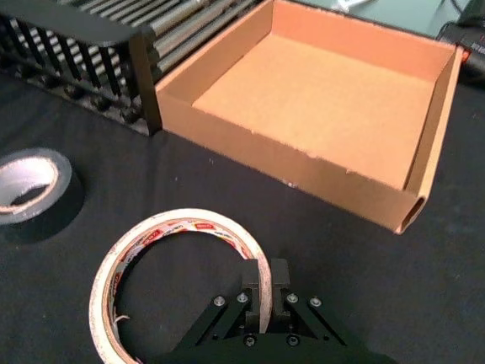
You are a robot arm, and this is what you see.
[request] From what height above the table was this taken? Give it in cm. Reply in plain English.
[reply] The camera is at 18.9 centimetres.
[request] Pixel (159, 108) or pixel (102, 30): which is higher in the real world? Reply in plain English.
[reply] It's pixel (102, 30).
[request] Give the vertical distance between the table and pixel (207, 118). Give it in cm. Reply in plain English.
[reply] Its height is 3.3 centimetres.
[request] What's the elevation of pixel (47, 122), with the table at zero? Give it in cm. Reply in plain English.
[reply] Its height is 0.0 centimetres.
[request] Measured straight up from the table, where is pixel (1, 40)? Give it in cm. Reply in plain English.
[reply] Its height is 2.5 centimetres.
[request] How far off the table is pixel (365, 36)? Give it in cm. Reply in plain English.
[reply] Its height is 2.5 centimetres.
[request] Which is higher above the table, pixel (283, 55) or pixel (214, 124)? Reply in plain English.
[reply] It's pixel (214, 124).
